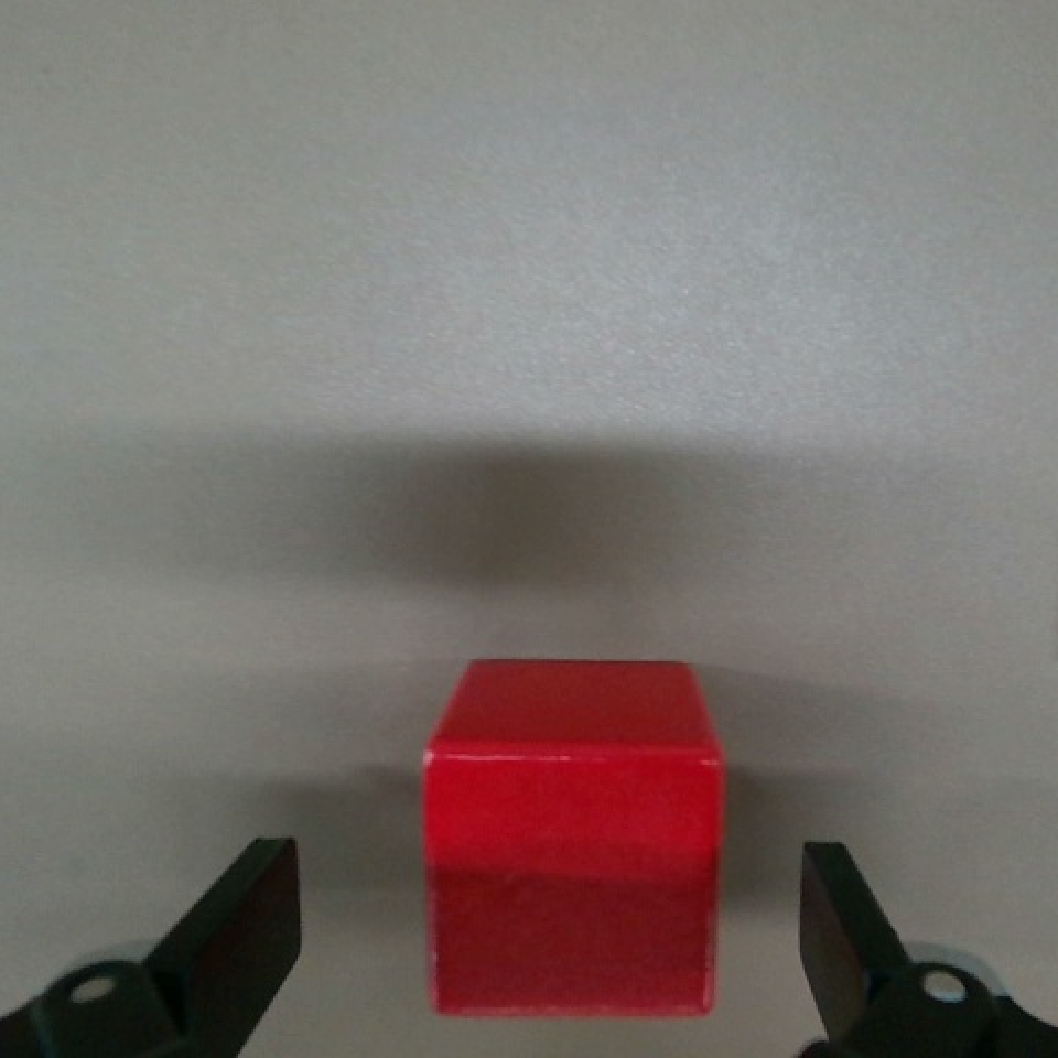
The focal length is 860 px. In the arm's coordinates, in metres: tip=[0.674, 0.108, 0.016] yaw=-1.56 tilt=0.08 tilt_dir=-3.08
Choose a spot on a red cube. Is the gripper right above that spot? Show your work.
Red cube: pixel (571, 849)
Where the gripper would land: (552, 861)
Gap right in the image ≈ 0.005 m
Gap up in the image ≈ 0.013 m
Image right, in the arm's axes = (cos(yaw), sin(yaw)) = (cos(-1.56), sin(-1.56)) = (0.011, -1.000)
Image up, in the arm's axes = (-sin(yaw), cos(yaw)) = (1.000, 0.011)
Move = gap right × image right + gap up × image up = 0.005 × (0.011, -1.000) + 0.013 × (1.000, 0.011) = (0.013, -0.005) m
New position = tip + move = (0.674, 0.108) + (0.013, -0.005) = (0.687, 0.103) m
Distance to move = √(0.013² + (-0.005)²) = 0.014 m
Lined up (within 0.02 m)? 0.014 < 0.02, so yes
